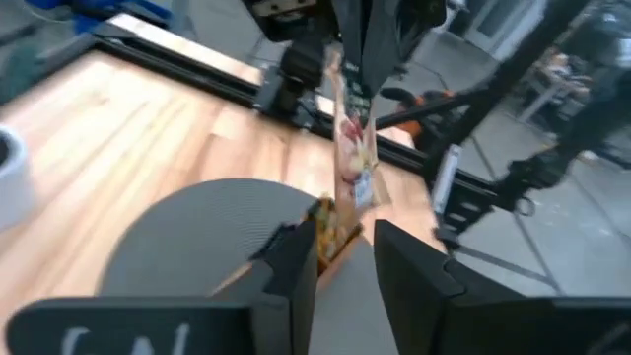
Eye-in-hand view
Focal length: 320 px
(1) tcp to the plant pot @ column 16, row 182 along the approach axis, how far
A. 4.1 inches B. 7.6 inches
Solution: B. 7.6 inches
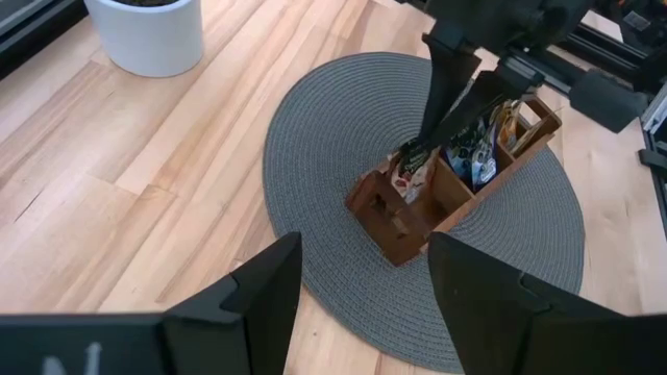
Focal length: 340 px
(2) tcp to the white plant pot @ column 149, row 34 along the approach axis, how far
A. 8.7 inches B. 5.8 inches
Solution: A. 8.7 inches
